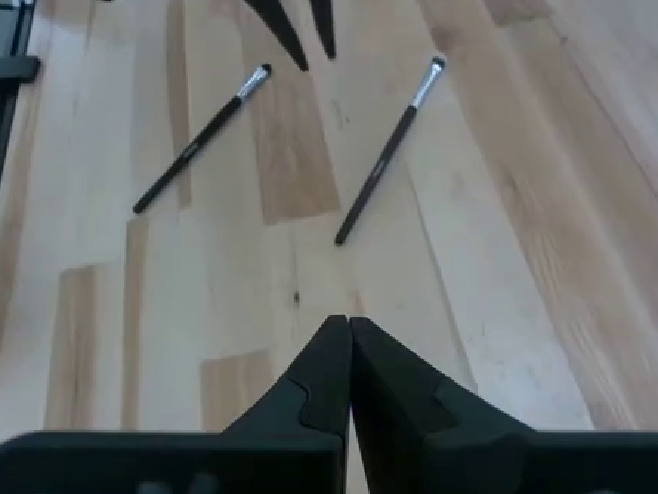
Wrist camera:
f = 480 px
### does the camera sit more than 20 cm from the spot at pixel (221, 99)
yes

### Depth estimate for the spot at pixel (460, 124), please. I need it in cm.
30 cm

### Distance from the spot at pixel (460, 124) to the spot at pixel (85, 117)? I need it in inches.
10 in

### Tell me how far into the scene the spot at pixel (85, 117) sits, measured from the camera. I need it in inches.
14 in

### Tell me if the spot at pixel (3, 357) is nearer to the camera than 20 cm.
no

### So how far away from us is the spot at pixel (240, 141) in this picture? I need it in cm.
32 cm

